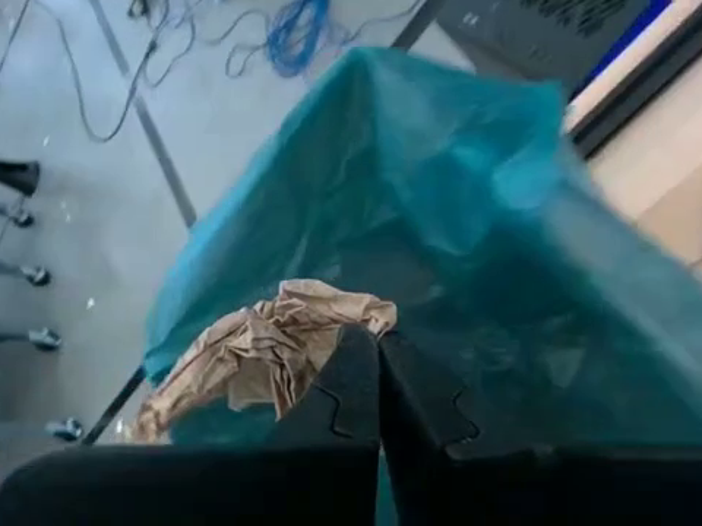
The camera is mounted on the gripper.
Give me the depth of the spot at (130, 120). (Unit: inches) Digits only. 94.9
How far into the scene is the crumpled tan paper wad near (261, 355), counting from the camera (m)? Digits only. 0.117
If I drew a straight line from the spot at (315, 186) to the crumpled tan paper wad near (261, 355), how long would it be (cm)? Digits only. 11.4
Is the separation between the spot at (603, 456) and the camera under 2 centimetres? No.
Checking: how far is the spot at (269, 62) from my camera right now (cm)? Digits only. 180.9
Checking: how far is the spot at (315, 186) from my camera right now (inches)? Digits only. 8.5
